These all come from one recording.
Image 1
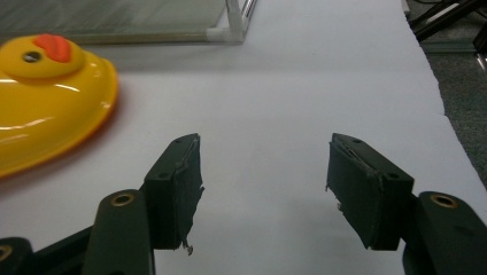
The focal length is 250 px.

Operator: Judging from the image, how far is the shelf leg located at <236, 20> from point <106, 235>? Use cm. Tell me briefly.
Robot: ~20.0 centimetres
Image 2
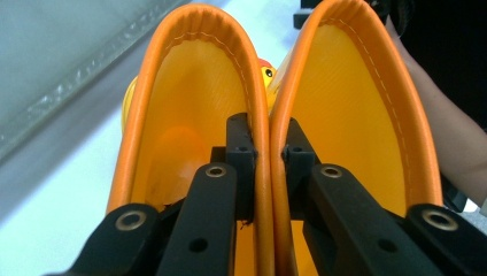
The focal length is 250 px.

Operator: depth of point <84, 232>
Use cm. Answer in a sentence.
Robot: Point <84, 232> sits about 26.7 centimetres away.
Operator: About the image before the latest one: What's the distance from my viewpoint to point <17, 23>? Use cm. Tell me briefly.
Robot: 31.6 centimetres from the camera.
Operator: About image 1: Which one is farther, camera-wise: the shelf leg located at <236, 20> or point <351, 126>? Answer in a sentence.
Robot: My answer is the shelf leg located at <236, 20>.
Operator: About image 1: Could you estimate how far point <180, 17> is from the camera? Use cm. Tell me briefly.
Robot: Around 26.5 centimetres.
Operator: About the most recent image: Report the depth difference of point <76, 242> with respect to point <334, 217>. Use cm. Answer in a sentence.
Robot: That's about 20.2 centimetres.
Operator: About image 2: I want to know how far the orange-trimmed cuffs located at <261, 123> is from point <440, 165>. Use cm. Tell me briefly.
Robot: Roughly 52.6 centimetres in a straight line.
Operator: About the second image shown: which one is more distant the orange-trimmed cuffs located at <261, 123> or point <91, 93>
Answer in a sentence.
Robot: Point <91, 93> lies farther out.
